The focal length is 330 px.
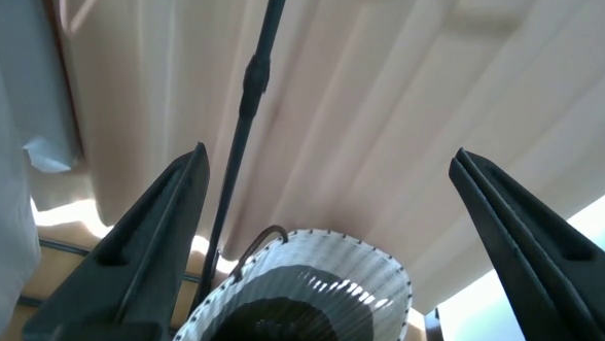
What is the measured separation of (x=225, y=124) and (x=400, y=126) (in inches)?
15.20

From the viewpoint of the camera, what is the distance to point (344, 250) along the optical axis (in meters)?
0.792

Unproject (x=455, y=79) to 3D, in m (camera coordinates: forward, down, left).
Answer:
(0.643, -0.175, -0.296)

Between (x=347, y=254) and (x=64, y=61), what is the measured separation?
2.461 ft

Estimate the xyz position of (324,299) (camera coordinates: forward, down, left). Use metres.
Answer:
(0.919, 0.356, -0.062)

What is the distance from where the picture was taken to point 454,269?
103.8cm

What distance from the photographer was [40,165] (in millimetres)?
807

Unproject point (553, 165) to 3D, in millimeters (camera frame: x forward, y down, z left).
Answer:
(748, -12, -573)

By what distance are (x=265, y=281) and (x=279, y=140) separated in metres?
0.345

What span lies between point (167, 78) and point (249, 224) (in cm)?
48.0

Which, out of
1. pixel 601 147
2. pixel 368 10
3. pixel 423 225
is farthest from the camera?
pixel 423 225

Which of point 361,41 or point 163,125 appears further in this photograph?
point 163,125

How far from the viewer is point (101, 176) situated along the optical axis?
0.925 meters

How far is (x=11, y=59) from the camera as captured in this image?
61.4 centimetres

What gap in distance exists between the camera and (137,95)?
0.720m

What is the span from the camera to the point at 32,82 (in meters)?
0.676

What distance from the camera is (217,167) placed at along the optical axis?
0.849 m

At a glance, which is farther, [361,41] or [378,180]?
[378,180]

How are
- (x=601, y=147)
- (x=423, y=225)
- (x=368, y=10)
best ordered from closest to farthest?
(x=368, y=10), (x=601, y=147), (x=423, y=225)

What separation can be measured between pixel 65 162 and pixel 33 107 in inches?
6.63

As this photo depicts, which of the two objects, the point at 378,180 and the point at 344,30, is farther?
the point at 378,180

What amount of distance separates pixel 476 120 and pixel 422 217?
32.0 centimetres

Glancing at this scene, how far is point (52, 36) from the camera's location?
0.661 metres
